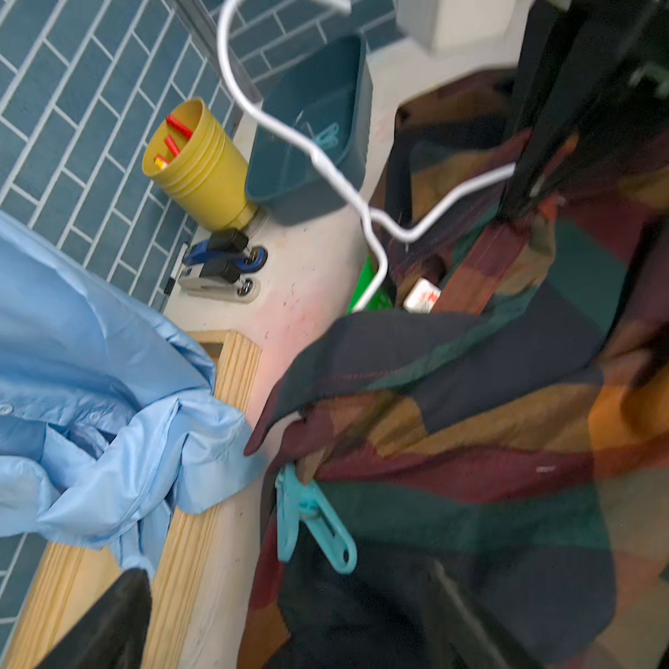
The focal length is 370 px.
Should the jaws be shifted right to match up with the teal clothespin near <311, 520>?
Yes.
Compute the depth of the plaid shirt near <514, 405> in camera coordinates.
Approx. 18.0 cm.
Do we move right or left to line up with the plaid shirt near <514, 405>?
Right.
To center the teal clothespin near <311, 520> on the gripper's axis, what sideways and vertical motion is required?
1.1 cm to the right / 3.7 cm down.
